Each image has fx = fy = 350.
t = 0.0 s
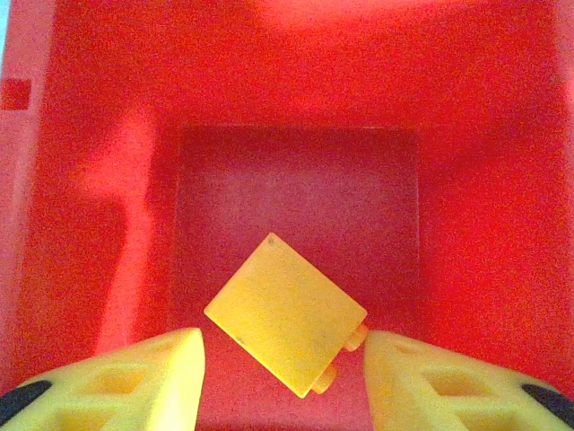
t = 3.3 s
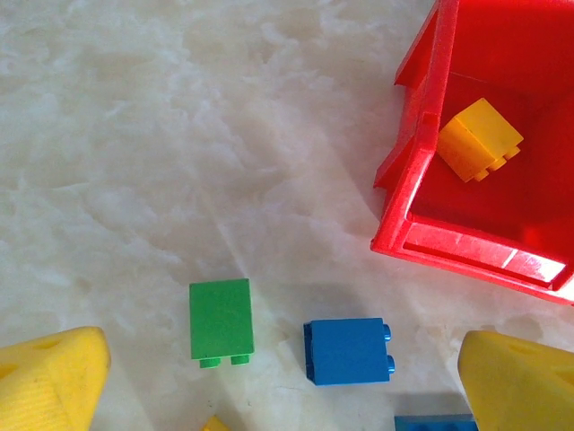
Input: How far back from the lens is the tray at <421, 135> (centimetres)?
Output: Approx. 17.0 cm
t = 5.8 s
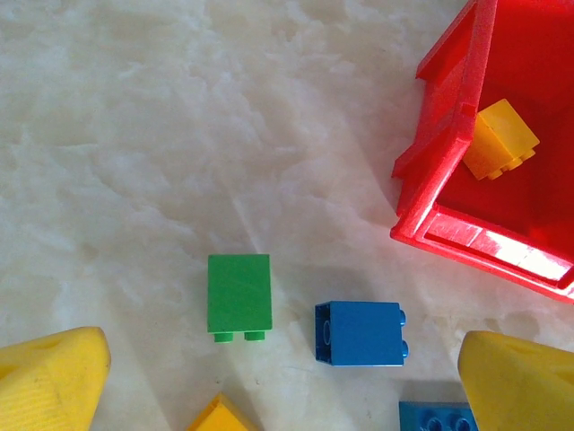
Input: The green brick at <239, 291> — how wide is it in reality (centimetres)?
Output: Approx. 3.1 cm
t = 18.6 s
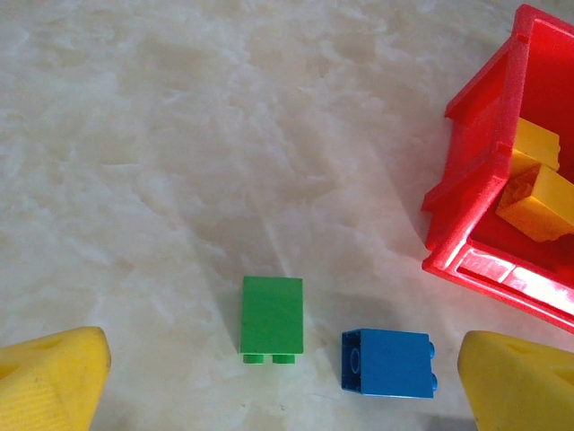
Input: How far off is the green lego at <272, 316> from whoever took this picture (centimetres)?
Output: Approx. 17.8 cm
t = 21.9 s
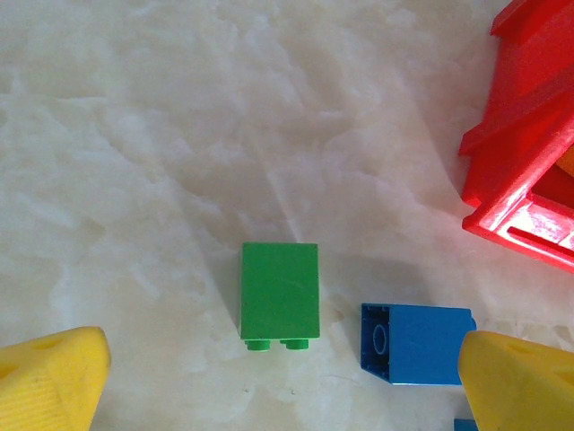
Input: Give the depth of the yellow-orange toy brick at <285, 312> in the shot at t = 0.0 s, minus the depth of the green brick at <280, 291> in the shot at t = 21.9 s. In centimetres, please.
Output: -3.7 cm
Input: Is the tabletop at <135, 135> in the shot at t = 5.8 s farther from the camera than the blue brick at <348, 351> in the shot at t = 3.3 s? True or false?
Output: True
